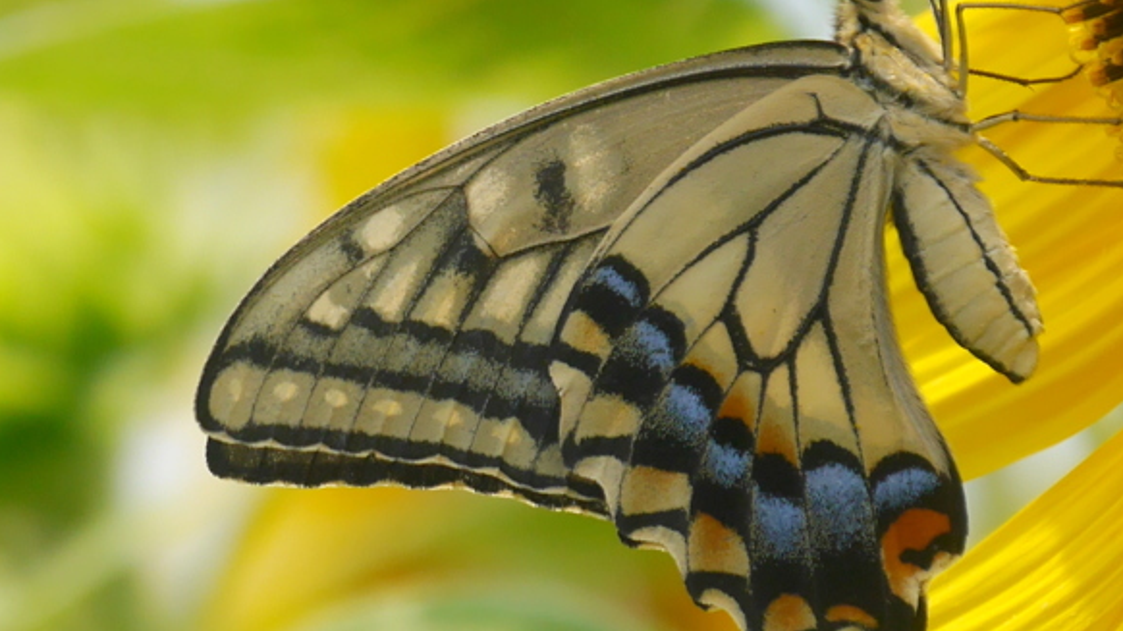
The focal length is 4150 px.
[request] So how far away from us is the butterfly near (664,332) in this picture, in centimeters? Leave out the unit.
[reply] 25.4
